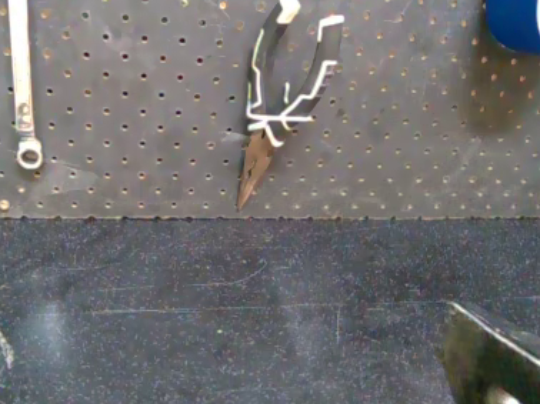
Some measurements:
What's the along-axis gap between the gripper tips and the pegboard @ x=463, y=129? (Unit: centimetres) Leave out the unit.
29.5
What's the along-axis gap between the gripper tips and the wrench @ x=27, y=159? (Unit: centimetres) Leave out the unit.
23.2
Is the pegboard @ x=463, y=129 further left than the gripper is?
no
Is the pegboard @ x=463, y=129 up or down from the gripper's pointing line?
down
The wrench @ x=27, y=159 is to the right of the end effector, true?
no
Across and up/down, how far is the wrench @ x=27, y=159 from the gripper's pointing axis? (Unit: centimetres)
left 15.0 / down 7.6
